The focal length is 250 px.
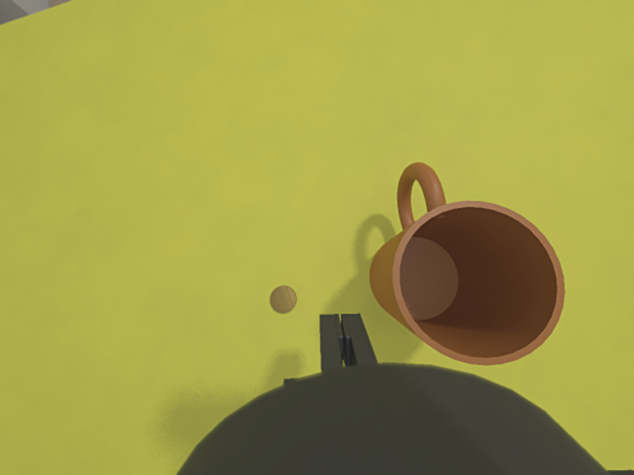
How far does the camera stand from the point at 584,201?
0.664 ft

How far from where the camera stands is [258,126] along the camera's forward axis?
0.786 ft

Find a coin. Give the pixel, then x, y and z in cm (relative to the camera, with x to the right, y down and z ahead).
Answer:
(282,299), at (-2.9, 5.2, 21.1)

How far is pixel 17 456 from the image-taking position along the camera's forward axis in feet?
0.704

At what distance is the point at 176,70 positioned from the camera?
0.845 feet

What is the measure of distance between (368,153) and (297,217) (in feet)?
0.277

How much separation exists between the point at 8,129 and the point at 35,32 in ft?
0.385

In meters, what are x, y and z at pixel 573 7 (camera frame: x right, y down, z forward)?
(0.230, -0.207, 0.228)

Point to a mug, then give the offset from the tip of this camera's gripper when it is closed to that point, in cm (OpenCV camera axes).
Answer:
(468, 276), offset (9.9, -1.4, 6.6)

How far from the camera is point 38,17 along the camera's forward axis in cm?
28.6

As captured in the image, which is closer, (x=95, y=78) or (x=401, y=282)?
(x=401, y=282)

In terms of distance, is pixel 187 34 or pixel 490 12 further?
pixel 187 34

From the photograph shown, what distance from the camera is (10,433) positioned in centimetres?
21.8

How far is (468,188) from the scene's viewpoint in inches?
8.37

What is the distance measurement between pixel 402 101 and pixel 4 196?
0.401m

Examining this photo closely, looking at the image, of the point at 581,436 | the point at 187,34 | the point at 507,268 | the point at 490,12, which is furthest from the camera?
the point at 187,34

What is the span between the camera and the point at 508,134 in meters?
0.216

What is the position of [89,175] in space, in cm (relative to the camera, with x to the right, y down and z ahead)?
(-22.4, -6.1, 24.9)

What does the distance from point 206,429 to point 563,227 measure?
32.8 cm
